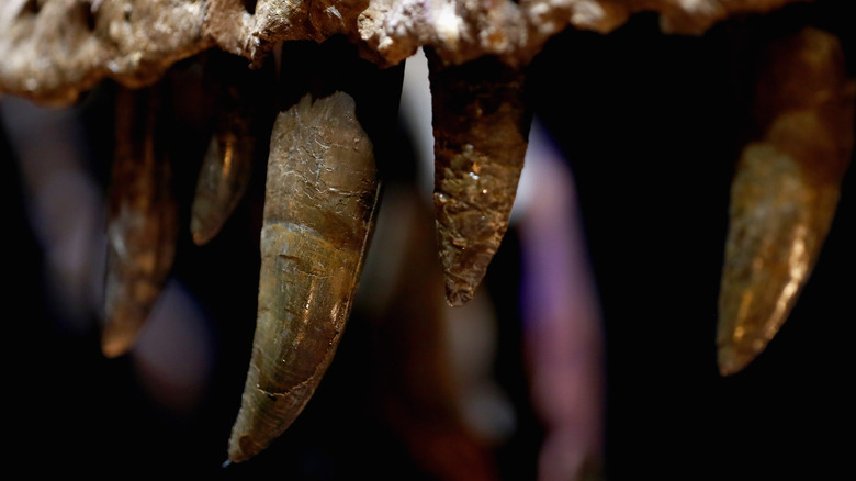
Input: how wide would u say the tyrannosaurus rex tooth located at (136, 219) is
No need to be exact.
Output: Just about 31 mm.
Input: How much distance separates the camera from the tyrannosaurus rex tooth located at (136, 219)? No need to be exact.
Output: About 407 mm.
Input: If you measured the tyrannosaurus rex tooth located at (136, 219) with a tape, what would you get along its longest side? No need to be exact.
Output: I'd put the tyrannosaurus rex tooth located at (136, 219) at 120 mm.
